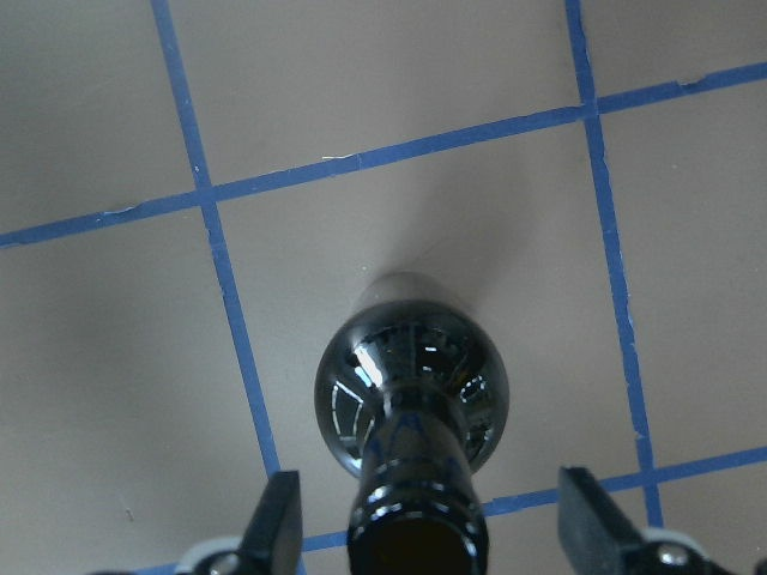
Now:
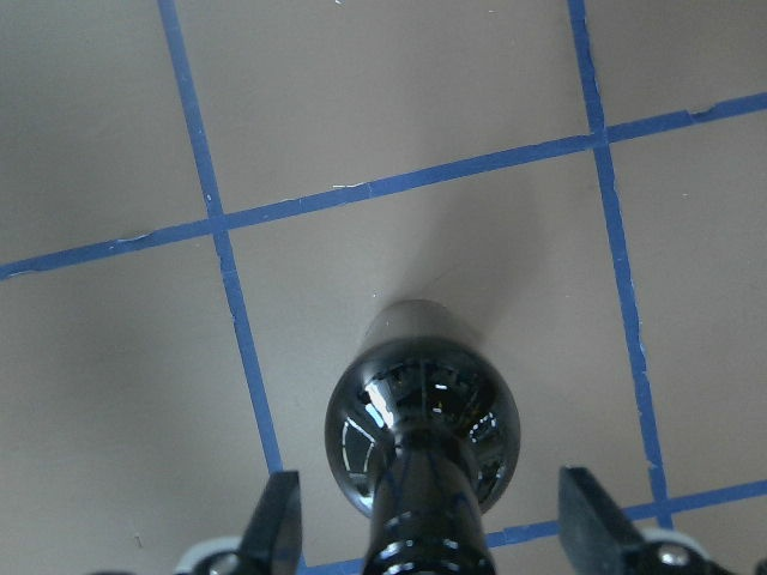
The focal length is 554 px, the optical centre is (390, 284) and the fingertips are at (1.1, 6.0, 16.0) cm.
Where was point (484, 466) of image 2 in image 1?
[473, 427]
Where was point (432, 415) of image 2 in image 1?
[421, 373]
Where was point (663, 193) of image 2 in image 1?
[652, 165]
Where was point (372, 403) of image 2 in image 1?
[360, 365]
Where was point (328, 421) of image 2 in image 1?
[318, 385]
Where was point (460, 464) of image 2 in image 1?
[449, 423]
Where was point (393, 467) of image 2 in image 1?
[382, 427]
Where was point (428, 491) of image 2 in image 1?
[416, 442]
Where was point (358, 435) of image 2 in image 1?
[347, 397]
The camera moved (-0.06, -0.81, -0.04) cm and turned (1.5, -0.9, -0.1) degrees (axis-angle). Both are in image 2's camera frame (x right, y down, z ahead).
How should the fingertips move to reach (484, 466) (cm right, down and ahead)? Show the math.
Same point in image 1: (473, 427)
Lens distortion: small
Without the rotation = (473, 427) rotated by (-1.5, 0.9, 0.1) degrees = (482, 443)
Disparity in y = 443 - 466 = -23 px
Pixels from centre = 443 - 284 = 159 px
Depth = (focal length * move down - pixels from centre * move ahead) / disparity = (554 * (-0.81) - 159 * (-0.04)) / (-23) = (-448.74 - (-6.36)) / (-23) = -442.38 / (-23) = 19.2 cm
Right of the camera = (x - centre x) * depth / focal length = (484 - 390) * 19.2 / 554 = 3.3 cm
Down from the camera = (y - centre y) * depth / focal length = (466 - 284) * 19.2 / 554 = 6.3 cm
From the fingertips = (right, down, depth) - fingertips = (3.3, 6.3, 19.2) - (1.1, 6.0, 16.0) = (2.2, 0.3, 3.2) cm
Would the fingertips close on that exact spot? no
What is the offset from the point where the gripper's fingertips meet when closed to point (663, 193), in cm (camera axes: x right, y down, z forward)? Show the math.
Same point in image 1: (652, 165)
Lens distortion: small
Without the rotation = (652, 165) rotated by (-1.5, 0.9, 0.1) degrees = (662, 180)
Disparity in y = 180 - 193 = -13 px
Pixels from centre = 180 - 284 = -104 px
Depth = (focal length * move down - pixels from centre * move ahead) / disparity = (554 * (-0.81) - (-104) * (-0.04)) / (-13) = (-448.74 - 4.16) / (-13) = -452.9 / (-13) = 34.8 cm
Right of the camera = (x - centre x) * depth / focal length = (663 - 390) * 34.8 / 554 = 17.1 cm
Down from the camera = (y - centre y) * depth / focal length = (193 - 284) * 34.8 / 554 = -5.7 cm
From the fingertips = (right, down, depth) - fingertips = (17.1, -5.7, 34.8) - (1.1, 6.0, 16.0) = (16.0, -11.7, 18.8) cm
Would the fingertips close on that exact spot? no
